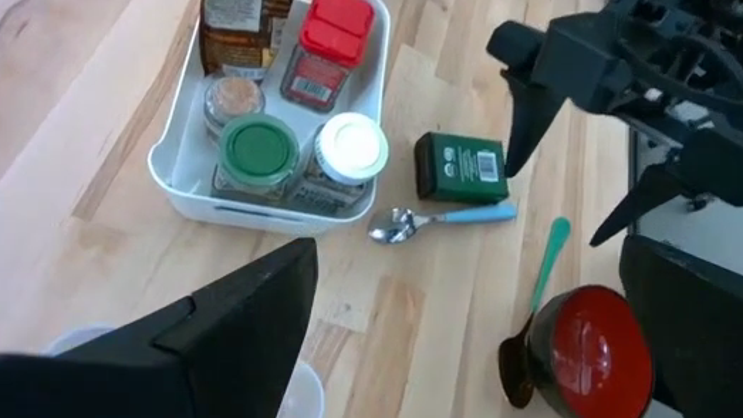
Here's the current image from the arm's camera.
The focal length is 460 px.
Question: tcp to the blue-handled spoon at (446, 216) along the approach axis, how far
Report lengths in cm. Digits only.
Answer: 27.8

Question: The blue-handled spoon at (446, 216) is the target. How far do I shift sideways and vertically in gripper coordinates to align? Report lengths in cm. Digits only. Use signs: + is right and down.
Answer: +0.5, +12.0

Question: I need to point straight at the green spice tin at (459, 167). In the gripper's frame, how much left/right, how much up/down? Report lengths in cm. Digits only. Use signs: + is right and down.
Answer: +1.7, +8.0

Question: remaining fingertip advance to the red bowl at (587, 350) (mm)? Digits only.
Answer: 233

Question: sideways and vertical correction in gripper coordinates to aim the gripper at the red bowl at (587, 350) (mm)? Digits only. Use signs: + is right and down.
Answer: +130, +230

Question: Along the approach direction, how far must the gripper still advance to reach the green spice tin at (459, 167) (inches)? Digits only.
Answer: 11.8

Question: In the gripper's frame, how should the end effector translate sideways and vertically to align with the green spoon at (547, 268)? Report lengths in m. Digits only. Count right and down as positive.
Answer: +0.107, +0.189

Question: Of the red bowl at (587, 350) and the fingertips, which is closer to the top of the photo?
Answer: The fingertips

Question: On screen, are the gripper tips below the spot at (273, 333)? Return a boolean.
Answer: False

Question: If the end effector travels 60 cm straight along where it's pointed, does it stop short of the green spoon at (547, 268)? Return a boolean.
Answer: False

